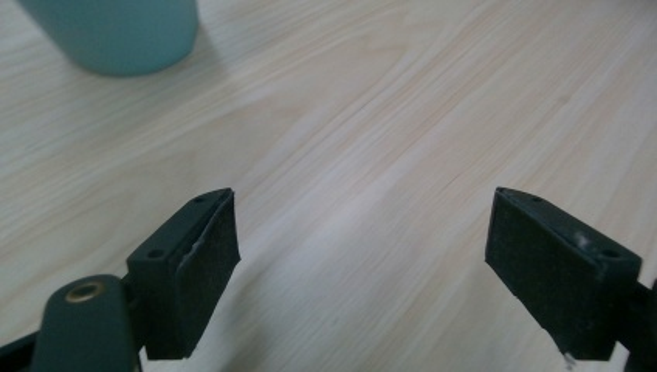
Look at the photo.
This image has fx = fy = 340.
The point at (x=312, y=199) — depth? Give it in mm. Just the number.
143
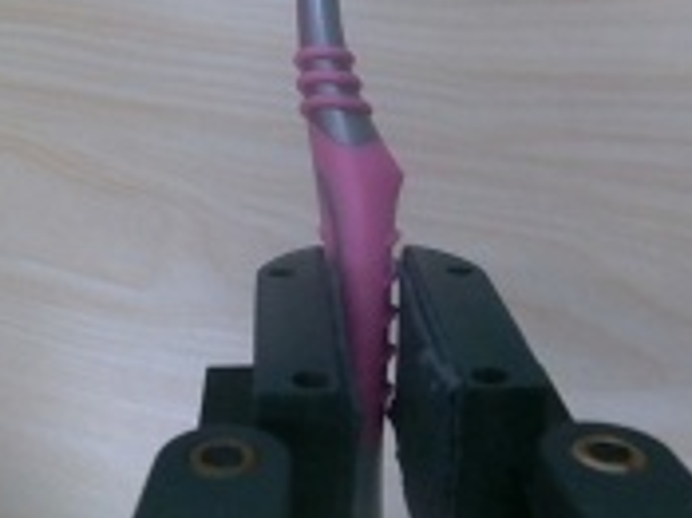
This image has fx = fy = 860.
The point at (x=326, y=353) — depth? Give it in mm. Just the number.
85
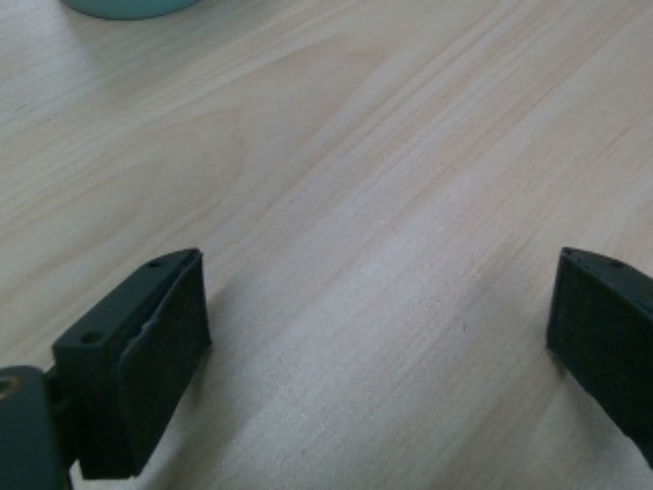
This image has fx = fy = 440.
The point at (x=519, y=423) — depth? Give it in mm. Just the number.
94
